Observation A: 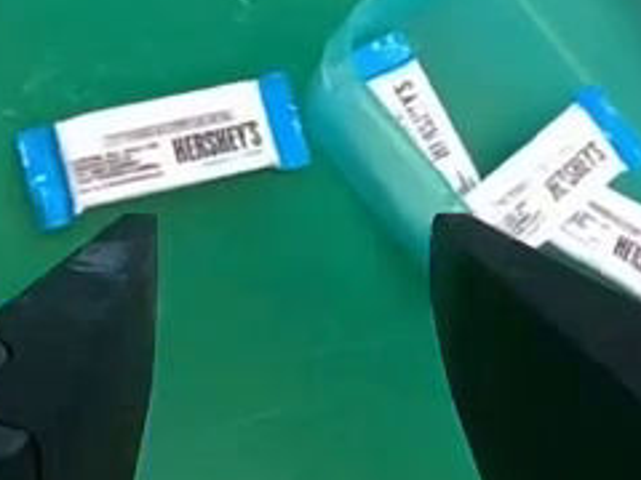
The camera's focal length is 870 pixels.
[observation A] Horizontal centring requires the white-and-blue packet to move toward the right.
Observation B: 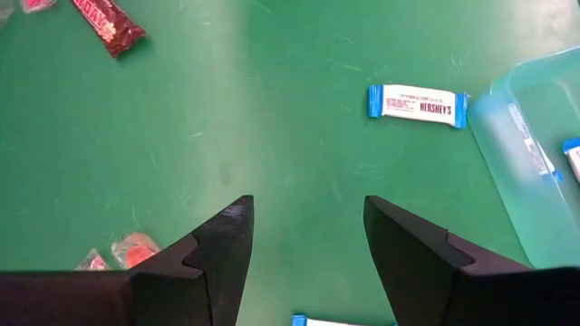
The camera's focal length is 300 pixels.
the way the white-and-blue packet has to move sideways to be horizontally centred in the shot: left.
